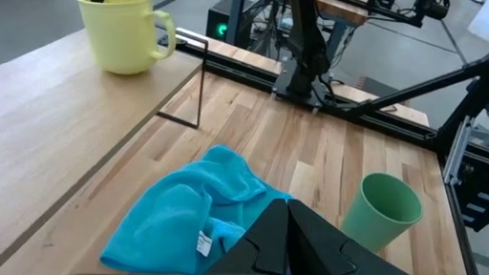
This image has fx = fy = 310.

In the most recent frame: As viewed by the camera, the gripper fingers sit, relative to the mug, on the right.
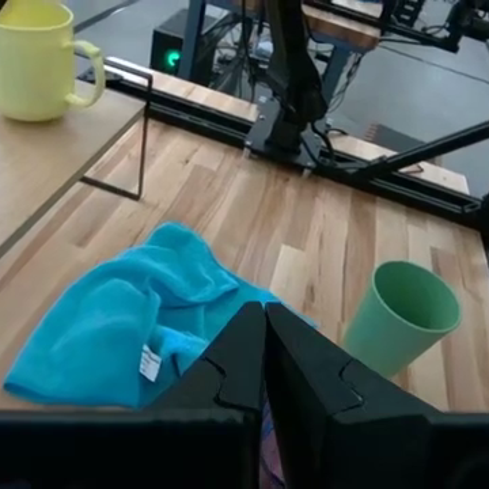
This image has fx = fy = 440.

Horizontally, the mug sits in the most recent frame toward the right.
